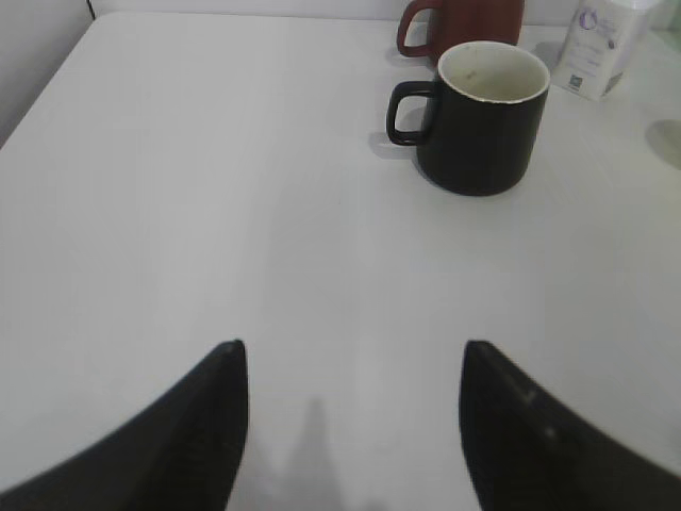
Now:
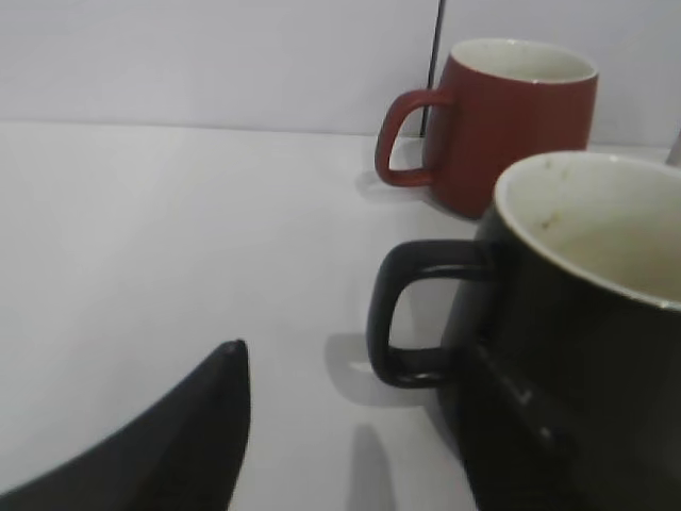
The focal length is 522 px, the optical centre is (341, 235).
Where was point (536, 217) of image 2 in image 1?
[463, 73]
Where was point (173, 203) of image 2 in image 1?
[283, 68]
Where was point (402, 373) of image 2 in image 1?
[399, 139]
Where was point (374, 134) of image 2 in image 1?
[398, 21]
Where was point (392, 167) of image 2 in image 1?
[406, 44]
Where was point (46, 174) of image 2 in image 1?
[208, 50]
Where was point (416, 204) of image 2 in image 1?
[420, 68]
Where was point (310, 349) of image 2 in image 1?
[361, 138]
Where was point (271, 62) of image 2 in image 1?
out of view
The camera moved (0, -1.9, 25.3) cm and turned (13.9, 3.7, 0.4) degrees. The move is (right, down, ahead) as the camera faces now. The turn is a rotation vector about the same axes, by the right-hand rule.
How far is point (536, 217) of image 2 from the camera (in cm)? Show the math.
Match in image 1: (463, 73)
Lens distortion: small
Without the rotation = (463, 73) rotated by (-13.9, -3.7, -0.4) degrees = (423, 205)
Shift in x = 423 - 536 = -113 px
Pixels from centre = 423 - 341 = 82 px
Depth = (focal length × move right - pixels from centre × move ahead) / shift = (522 × 0 - 82 × 25.3) / (-113) = (0 - 2074.6) / (-113) = -2074.6 / (-113) = 18.4 cm
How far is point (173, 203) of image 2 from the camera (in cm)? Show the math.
Match in image 1: (283, 68)
Lens distortion: small
Without the rotation = (283, 68) rotated by (-13.9, -3.7, -0.4) degrees = (251, 200)
Shift in x = 251 - 173 = 78 px
Pixels from centre = 251 - 341 = -90 px
Depth = (focal length × move right - pixels from centre × move ahead) / shift = (522 × 0 - (-90) × 25.3) / 78 = (0 - (-2277)) / 78 = 2277 / 78 = 29.2 cm
